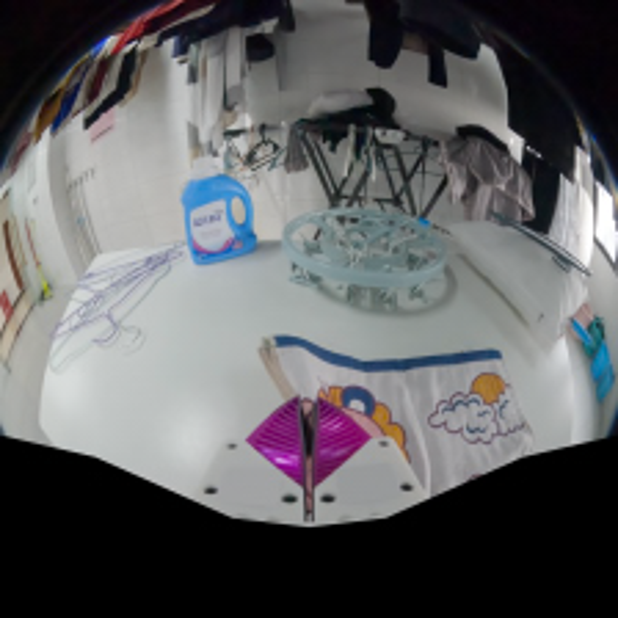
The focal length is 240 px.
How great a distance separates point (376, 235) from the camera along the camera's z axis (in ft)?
1.555

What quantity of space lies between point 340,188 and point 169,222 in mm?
1316

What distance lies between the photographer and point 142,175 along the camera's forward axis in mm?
1298

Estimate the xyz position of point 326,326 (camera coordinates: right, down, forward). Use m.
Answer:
(0.025, 0.027, 0.348)

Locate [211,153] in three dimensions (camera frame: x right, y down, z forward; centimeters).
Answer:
(-38.9, -61.3, 74.9)

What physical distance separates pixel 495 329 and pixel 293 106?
148.9cm

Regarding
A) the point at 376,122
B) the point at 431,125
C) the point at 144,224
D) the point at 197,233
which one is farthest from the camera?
the point at 144,224

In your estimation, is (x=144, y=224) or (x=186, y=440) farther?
(x=144, y=224)

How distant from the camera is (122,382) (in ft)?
0.839

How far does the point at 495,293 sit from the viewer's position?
1.349ft

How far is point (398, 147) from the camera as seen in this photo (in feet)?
2.610

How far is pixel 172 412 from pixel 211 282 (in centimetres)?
27.1

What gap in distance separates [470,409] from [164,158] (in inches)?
78.84

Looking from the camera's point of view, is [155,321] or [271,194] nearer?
[155,321]

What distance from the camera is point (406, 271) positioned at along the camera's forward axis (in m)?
0.327

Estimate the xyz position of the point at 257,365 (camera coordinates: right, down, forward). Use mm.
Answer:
(-65, 73, 296)

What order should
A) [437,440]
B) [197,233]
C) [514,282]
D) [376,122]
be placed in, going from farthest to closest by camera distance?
[376,122] > [197,233] > [514,282] > [437,440]

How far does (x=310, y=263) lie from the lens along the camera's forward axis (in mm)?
360

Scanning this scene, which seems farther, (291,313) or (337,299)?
(337,299)

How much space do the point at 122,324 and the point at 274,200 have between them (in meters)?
1.430

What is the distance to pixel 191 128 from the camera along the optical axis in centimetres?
68.0

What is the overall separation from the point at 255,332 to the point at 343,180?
1251 millimetres

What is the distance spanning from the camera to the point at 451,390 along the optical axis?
245 millimetres
